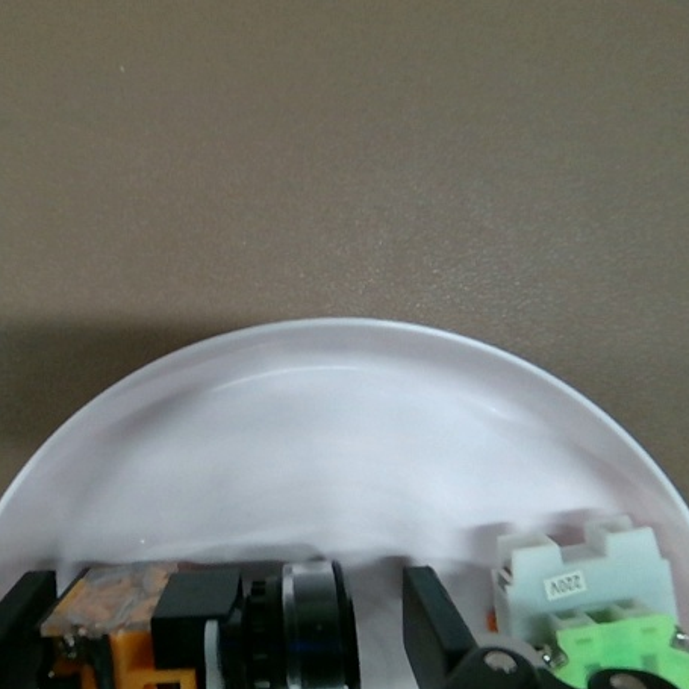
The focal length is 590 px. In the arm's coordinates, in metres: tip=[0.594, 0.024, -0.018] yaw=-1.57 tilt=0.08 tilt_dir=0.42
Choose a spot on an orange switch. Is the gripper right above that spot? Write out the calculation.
Orange switch: at (197, 635)
Spot straight below the gripper: (229, 579)
Gap right in the picture ≈ -0.002 m
Gap up in the picture ≈ 0.007 m (measured parallel to the ground, though from here the point appears below the landing spot)
Picture right, in the arm's axes = (cos(yaw), sin(yaw)) = (cos(-1.57), sin(-1.57)) = (0.001, -1.000)
Picture up, in the arm's axes = (-sin(yaw), cos(yaw)) = (1.000, 0.001)
Move = gap right × picture right + gap up × picture up = -0.002 × (0.001, -1.000) + 0.007 × (1.000, 0.001) = (0.007, 0.002) m
Goal = tip + move = (0.594, 0.024) + (0.007, 0.002) = (0.601, 0.026) m
Distance to move = √(0.007² + 0.002²) = 0.007 m
Lined up (within 0.02 m)? 0.007 < 0.02, so yes
